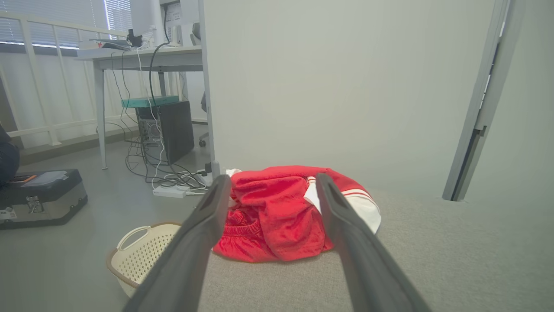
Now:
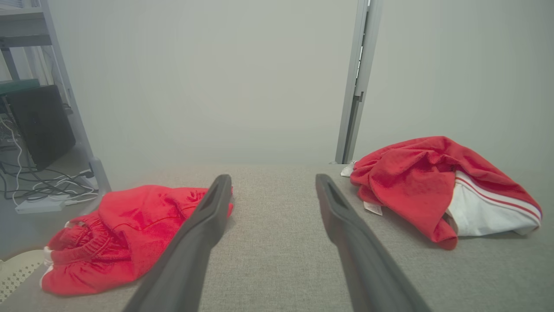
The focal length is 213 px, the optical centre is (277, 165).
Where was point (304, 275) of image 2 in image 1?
[429, 297]
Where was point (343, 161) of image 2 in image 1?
[453, 198]
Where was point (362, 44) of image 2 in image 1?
[490, 73]
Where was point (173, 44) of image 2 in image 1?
[294, 75]
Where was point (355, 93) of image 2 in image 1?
[477, 127]
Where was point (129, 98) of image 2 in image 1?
[251, 116]
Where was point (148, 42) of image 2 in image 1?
[274, 73]
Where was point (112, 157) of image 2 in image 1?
[229, 162]
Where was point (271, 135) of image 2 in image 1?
[371, 161]
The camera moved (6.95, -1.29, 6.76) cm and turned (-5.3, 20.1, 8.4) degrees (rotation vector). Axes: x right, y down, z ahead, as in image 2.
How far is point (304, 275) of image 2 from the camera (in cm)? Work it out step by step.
Match in image 1: (429, 297)
Lens distortion: too large to triangulate
Estimated depth ≈ 22.9 cm
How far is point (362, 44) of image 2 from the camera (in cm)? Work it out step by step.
Match in image 1: (490, 73)
Lens distortion: too large to triangulate
Estimated depth ≈ 66.9 cm
